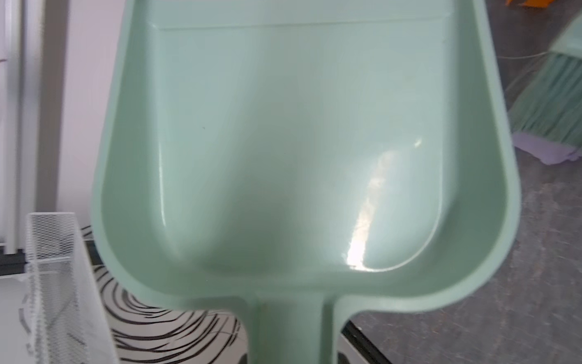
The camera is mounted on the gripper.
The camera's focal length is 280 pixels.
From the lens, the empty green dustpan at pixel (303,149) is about 121 millimetres away.
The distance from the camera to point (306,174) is 119 millimetres.
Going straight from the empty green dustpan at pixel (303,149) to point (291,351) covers 74 millimetres.
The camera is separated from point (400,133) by 118 millimetres.
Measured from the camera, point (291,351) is 73 millimetres away.
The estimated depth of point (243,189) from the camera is 121 millimetres.
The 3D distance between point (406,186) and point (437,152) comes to 19 millimetres.
